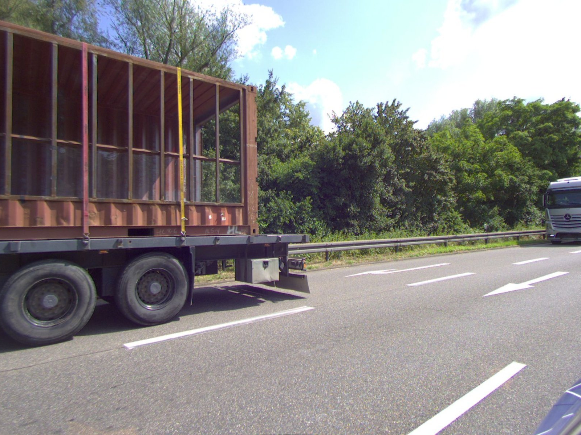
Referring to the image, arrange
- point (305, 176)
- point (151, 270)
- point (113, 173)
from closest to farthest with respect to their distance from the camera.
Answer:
1. point (151, 270)
2. point (113, 173)
3. point (305, 176)

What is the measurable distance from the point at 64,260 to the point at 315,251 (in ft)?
27.2

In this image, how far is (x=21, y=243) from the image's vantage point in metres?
4.30

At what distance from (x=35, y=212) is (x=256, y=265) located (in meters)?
3.34

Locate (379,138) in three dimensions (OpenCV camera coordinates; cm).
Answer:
(451, -387, 1826)

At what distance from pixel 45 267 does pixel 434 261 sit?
11967mm

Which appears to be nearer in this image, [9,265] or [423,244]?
[9,265]

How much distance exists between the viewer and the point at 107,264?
538 centimetres

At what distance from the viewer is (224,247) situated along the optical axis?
6.57 meters

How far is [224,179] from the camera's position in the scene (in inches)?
236

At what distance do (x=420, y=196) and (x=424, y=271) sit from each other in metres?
13.4

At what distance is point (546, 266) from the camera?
10.8 meters

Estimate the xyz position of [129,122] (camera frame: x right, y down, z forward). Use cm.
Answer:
(-331, -188, 739)

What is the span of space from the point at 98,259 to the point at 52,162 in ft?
8.10

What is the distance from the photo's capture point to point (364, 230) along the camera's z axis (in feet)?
60.9

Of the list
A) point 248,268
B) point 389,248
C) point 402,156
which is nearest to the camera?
point 248,268

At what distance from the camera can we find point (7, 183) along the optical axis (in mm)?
6154

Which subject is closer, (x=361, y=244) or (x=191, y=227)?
(x=191, y=227)

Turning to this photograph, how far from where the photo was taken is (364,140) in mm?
17185

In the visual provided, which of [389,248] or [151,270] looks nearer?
[151,270]

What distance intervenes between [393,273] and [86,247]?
7.89 meters

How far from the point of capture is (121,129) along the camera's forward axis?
7.28 m

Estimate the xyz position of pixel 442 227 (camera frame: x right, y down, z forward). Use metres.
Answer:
(9.36, 0.59, 22.24)
